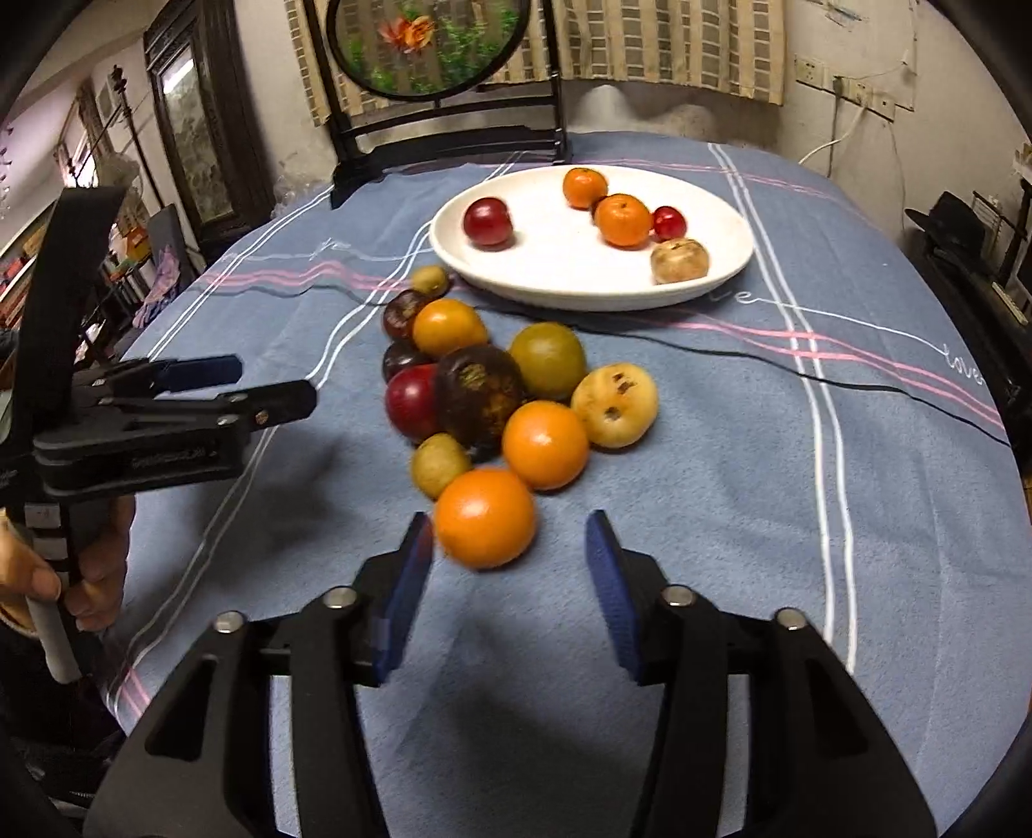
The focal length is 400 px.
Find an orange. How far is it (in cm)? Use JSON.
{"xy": [485, 519], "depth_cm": 13.3}
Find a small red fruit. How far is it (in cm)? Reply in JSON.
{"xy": [485, 222], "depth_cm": 27.5}
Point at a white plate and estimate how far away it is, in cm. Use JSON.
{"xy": [556, 263], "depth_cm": 27.6}
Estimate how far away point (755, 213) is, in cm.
30.1
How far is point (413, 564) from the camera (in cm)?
9.3
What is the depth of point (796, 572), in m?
0.124
